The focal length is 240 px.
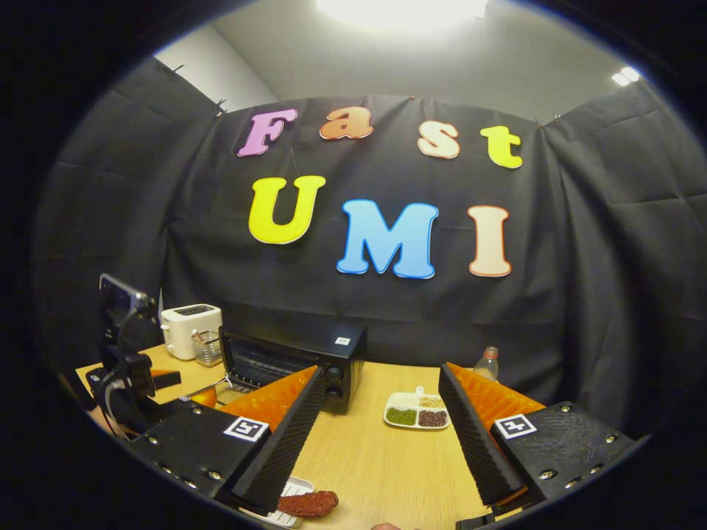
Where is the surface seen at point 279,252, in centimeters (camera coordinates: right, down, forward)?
(-27.0, -5.3, 83.3)

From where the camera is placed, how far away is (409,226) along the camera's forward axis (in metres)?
0.752

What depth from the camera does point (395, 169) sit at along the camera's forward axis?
778mm

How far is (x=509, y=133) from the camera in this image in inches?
28.24

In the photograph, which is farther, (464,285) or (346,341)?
(464,285)

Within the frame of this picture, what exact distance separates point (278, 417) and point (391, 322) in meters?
0.689

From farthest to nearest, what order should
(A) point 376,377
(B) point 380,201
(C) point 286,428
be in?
1. (B) point 380,201
2. (A) point 376,377
3. (C) point 286,428

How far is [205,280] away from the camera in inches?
34.84

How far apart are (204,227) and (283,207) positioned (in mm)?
415

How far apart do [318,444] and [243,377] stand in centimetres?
25.8

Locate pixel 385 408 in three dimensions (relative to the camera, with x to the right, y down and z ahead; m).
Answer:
(0.062, 0.367, 0.438)

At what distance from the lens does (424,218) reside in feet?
2.447

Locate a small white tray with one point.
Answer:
[289,491]

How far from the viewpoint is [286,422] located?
77 millimetres

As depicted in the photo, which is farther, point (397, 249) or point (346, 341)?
point (397, 249)

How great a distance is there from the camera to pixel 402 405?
0.449m

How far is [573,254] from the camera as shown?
0.580 metres

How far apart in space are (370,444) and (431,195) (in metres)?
0.822
